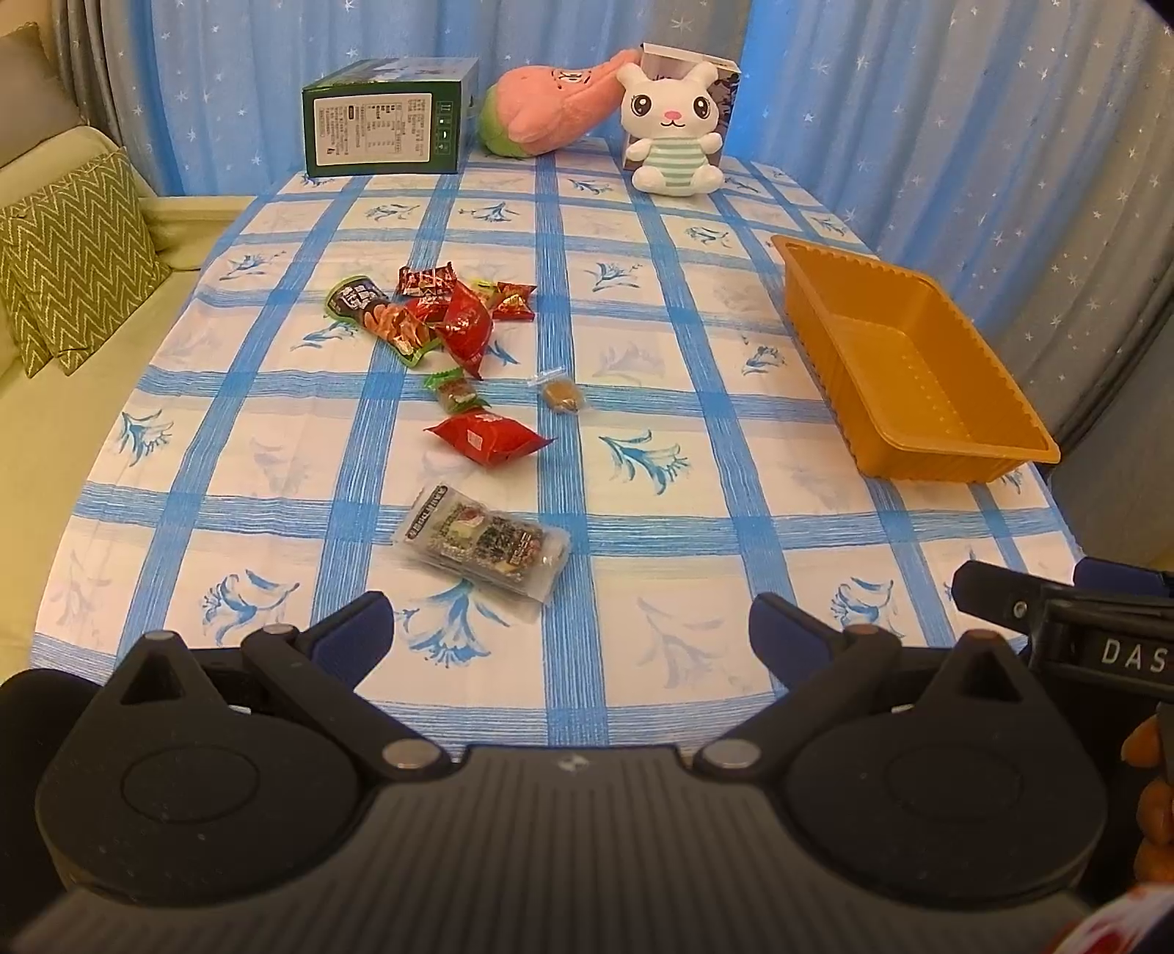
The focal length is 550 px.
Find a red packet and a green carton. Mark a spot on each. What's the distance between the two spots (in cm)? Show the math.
Red packet: pixel (486, 439), depth ≈ 31.0 cm
Green carton: pixel (401, 114), depth ≈ 55.0 cm
Gap in the image plane ≈ 44.5 cm
Depth gap = 55.0 − 31.0 = 24.0 cm
Total distance = √(gap in the image plane² + depth gap²) = √(44.5² + 24.0²) = 50.6 cm
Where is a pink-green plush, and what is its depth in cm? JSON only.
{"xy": [536, 111], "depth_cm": 60.7}
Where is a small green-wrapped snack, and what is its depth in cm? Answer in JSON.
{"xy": [454, 392], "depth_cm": 35.1}
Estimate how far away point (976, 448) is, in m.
0.312
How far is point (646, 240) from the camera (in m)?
0.550
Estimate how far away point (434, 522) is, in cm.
27.9
